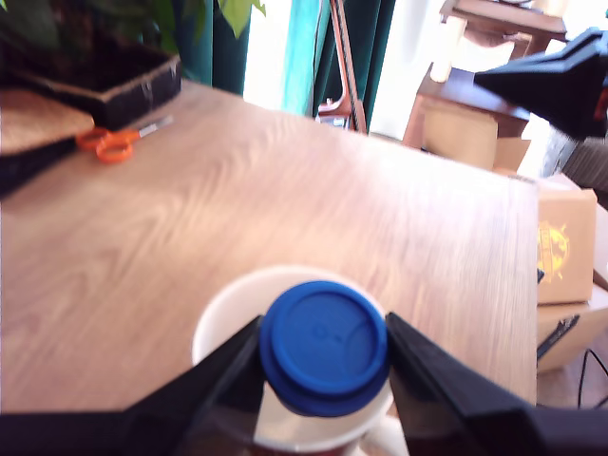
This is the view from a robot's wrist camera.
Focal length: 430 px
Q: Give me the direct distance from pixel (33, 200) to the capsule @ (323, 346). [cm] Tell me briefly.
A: approx 32 centimetres
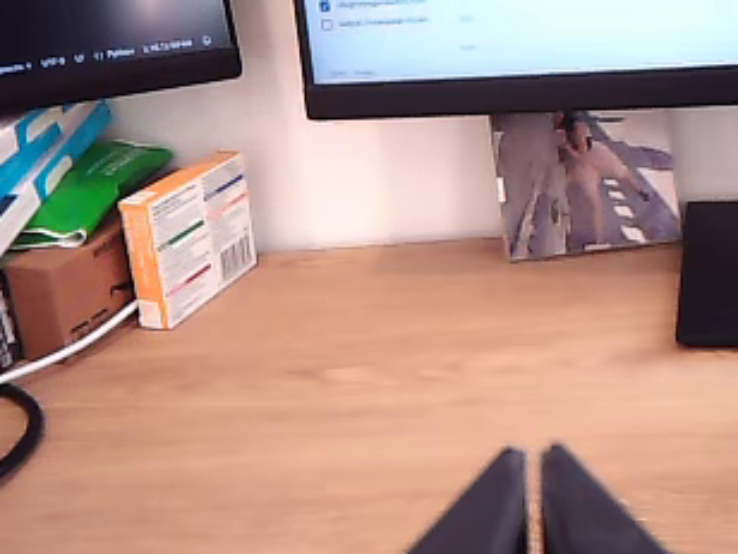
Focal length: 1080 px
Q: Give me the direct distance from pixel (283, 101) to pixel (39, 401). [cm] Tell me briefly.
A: approx 22 centimetres
